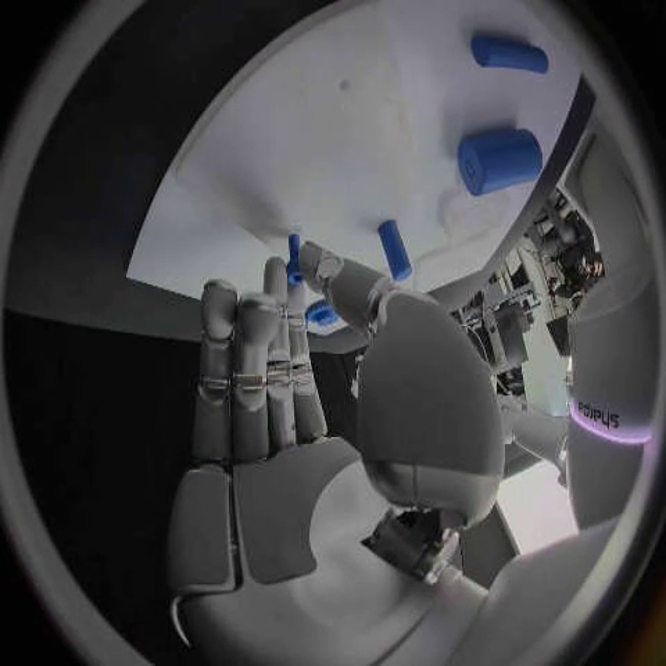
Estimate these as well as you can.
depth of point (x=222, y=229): 112 mm
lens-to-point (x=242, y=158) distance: 68 mm
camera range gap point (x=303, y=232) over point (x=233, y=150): 63 mm
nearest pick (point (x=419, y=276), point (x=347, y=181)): Point (x=347, y=181)
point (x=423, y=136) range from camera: 80 mm
